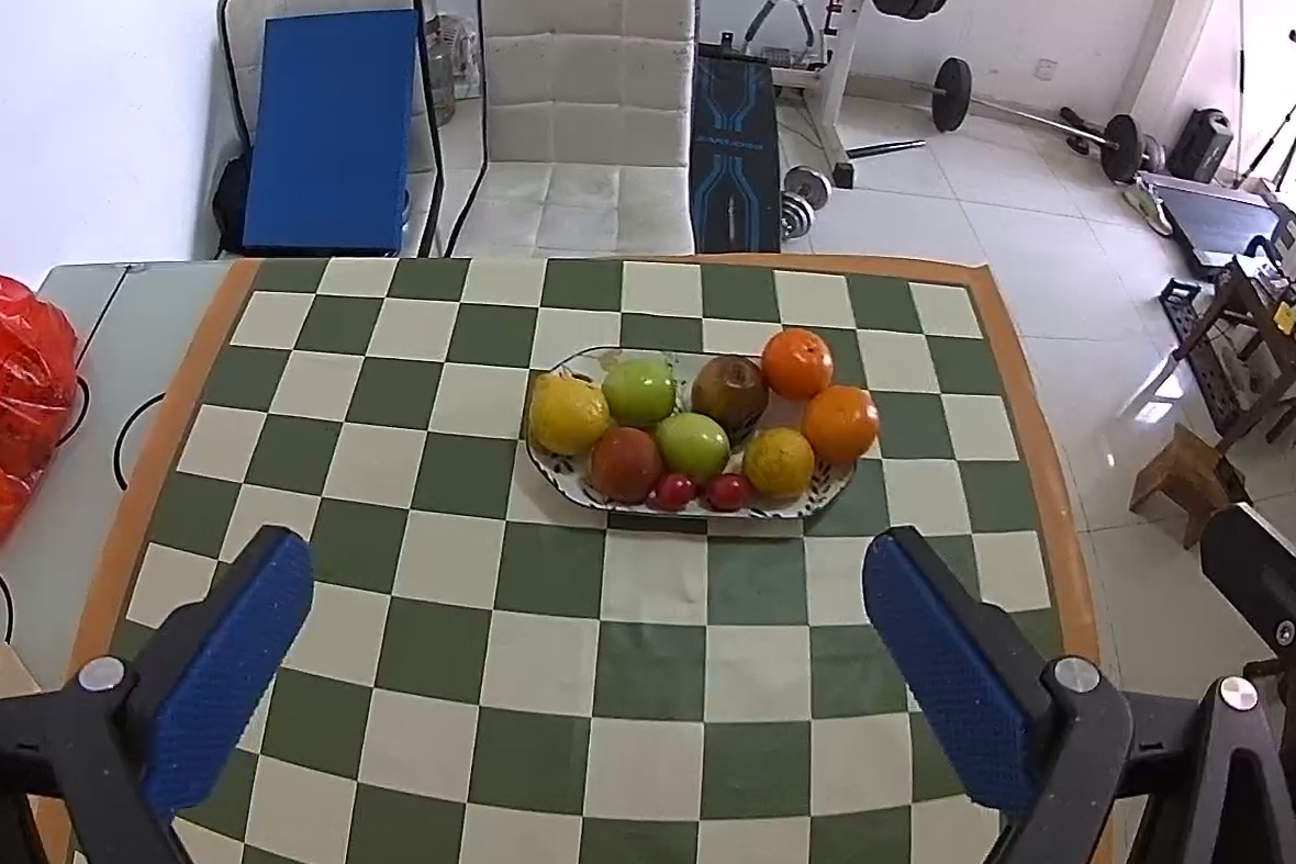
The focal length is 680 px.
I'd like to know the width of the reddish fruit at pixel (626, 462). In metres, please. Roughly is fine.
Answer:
0.05 metres
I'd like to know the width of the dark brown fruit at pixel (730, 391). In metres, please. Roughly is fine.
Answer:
0.06 metres
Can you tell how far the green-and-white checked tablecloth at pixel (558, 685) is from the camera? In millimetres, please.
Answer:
434 millimetres
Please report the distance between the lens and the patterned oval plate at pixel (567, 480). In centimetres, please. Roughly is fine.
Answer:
52 centimetres
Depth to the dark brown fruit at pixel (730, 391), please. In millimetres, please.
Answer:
524 millimetres
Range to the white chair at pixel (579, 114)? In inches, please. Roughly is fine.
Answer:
49 inches
